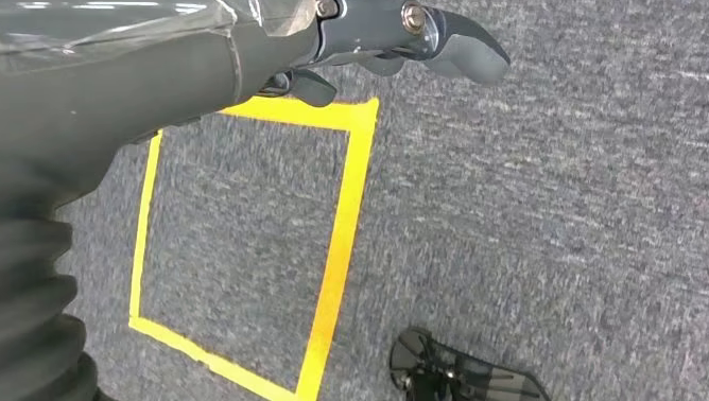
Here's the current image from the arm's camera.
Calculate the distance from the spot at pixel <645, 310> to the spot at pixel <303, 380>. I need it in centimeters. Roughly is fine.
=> Around 42 centimeters, point to point.
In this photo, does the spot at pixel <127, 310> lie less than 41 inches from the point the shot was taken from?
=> yep
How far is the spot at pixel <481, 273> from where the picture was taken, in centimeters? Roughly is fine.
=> About 48 centimeters.
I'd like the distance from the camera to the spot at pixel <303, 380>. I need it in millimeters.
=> It's 621 millimeters away.
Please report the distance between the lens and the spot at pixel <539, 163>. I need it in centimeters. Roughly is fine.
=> Around 45 centimeters.
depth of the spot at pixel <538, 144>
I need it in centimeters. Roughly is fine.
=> Approximately 46 centimeters.
